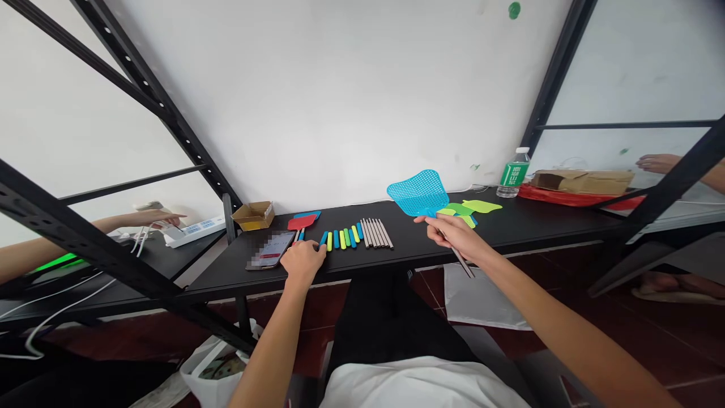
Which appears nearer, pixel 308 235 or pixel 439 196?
pixel 439 196

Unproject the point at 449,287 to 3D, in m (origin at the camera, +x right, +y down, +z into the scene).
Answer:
(0.472, 0.622, 1.021)

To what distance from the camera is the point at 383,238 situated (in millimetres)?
497

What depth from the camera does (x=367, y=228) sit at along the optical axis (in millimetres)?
558

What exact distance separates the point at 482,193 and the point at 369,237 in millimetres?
564

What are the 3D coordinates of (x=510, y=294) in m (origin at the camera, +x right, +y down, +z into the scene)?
(0.214, 0.177, 0.268)

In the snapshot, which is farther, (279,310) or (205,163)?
(205,163)

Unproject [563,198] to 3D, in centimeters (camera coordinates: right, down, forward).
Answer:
(62.0, -2.5, 56.7)

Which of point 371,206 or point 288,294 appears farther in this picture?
point 371,206

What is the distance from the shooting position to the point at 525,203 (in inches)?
25.91

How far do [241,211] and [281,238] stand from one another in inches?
9.66

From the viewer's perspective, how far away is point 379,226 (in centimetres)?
56.0

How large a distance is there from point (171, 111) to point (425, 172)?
71.0 centimetres

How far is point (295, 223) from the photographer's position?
65.0cm

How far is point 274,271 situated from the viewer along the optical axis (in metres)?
0.45

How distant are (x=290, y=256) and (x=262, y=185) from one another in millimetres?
436

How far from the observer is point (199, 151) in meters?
0.57

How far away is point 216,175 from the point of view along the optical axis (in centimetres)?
63.0

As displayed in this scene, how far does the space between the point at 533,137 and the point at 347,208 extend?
782 mm

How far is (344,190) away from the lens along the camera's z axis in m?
0.72

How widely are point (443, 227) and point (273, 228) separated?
0.58 m
